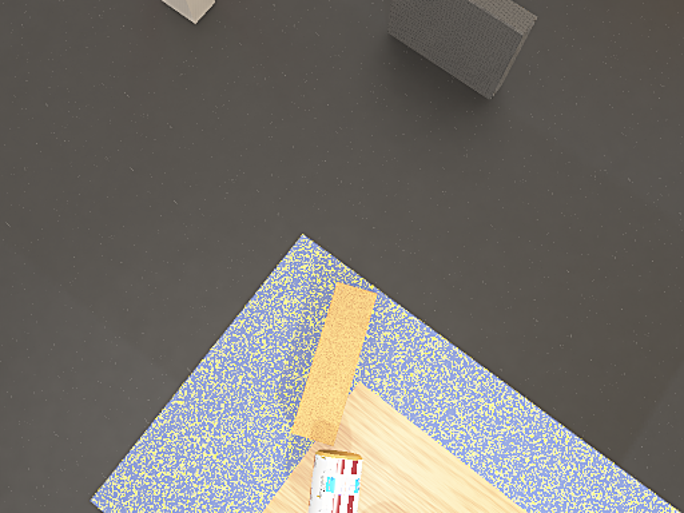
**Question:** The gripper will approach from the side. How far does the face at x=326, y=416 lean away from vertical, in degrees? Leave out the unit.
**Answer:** 90

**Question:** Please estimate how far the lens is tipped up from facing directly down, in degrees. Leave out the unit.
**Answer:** 13

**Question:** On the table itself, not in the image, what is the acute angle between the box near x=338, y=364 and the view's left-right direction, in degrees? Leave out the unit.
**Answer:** 73

